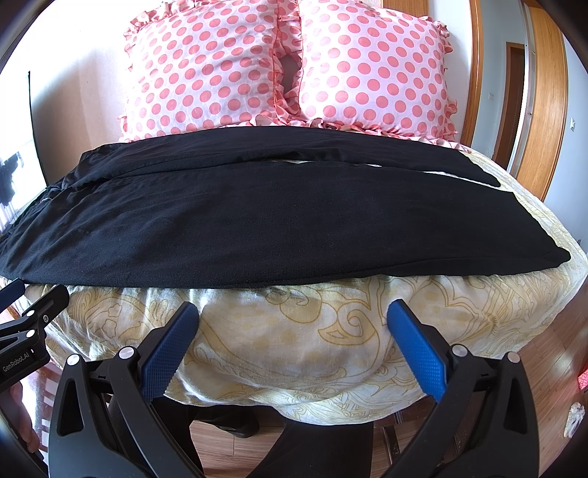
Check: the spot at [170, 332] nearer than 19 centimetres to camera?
Yep.
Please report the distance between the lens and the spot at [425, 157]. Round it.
32 centimetres.
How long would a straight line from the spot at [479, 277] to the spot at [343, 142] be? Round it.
27 centimetres.
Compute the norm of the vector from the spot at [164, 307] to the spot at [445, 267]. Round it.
19 centimetres.
